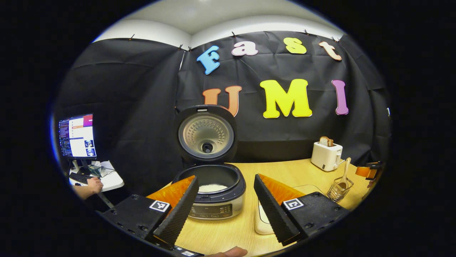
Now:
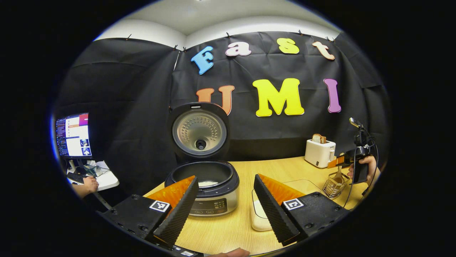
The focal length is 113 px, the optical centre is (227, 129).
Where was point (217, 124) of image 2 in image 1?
[224, 127]
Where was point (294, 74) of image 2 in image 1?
[302, 75]
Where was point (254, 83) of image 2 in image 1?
[261, 84]
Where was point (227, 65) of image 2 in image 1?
[234, 65]
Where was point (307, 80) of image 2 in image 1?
[315, 81]
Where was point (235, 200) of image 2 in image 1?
[241, 204]
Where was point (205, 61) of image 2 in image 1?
[211, 61]
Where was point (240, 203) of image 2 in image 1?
[245, 207]
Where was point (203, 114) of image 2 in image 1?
[210, 117]
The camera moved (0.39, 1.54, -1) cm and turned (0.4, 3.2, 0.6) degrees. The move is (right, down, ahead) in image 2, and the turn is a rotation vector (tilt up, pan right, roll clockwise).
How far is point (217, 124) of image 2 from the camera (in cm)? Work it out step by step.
Match in image 1: (224, 127)
Lens distortion: small
Corrected for the turn = (224, 127) rotated by (-0.4, -3.2, -0.6) degrees = (218, 128)
Disparity in y = 128 − 124 = 4 px, too small to triangulate
Estimated depth ≈ 37.1 cm
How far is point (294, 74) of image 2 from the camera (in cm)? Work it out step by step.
Match in image 1: (302, 75)
Lens distortion: too large to triangulate
Estimated depth ≈ 59.3 cm
